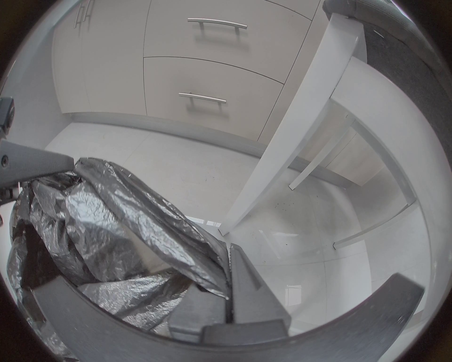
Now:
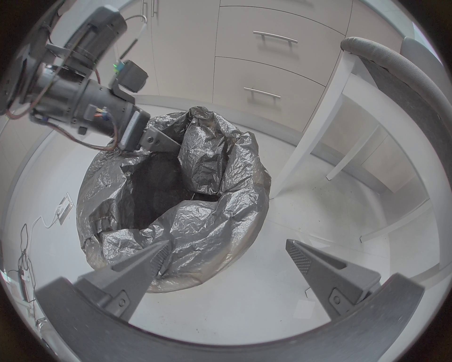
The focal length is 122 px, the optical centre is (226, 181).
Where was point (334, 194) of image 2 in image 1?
[300, 205]
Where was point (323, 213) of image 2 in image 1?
[290, 232]
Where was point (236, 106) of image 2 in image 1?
[174, 117]
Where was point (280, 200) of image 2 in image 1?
[239, 232]
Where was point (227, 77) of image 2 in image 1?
[159, 83]
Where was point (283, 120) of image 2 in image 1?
[232, 129]
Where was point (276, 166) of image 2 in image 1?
[229, 187]
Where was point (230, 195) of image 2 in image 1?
moved
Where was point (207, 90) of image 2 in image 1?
[139, 101]
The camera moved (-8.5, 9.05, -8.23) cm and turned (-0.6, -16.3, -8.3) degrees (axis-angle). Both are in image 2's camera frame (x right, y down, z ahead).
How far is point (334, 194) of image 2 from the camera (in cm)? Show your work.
Match in image 1: (300, 205)
Lens distortion: too large to triangulate
Estimated depth ≈ 44.2 cm
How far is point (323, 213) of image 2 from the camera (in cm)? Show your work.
Match in image 1: (290, 232)
Lens distortion: too large to triangulate
Estimated depth ≈ 38.6 cm
